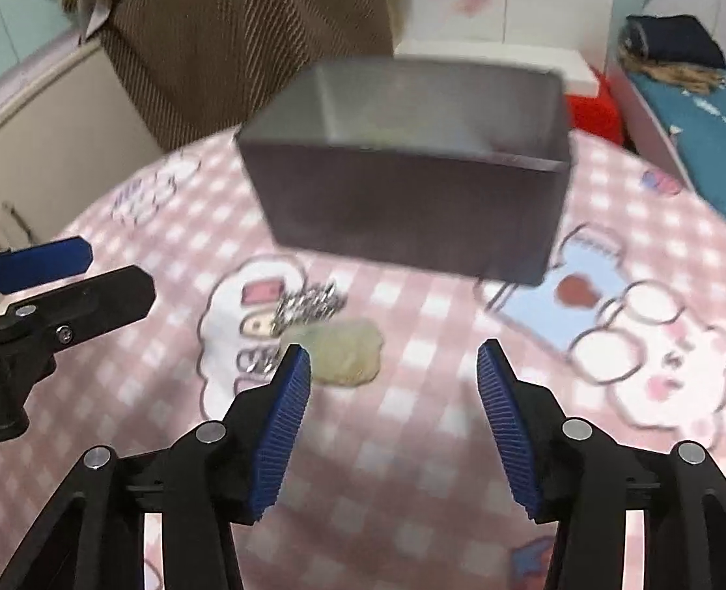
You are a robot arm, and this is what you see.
From the camera, how far is pixel (x=575, y=27) in cm?
Answer: 101.0
For the log: distance between pixel (x=350, y=325) and pixel (x=476, y=105) in cm?
Answer: 14.2
From where the camera is, is pixel (x=246, y=217) the more distant one compared to pixel (x=350, y=325)? True or false?
Answer: True
How far from the camera would you say pixel (x=368, y=35) is in cm?
Answer: 82.4
I want to know how far pixel (x=476, y=105) is from the camera. Report lengths in cm.
Answer: 20.4
What's the camera depth reading for pixel (x=654, y=437) in cm?
Answer: 12.4
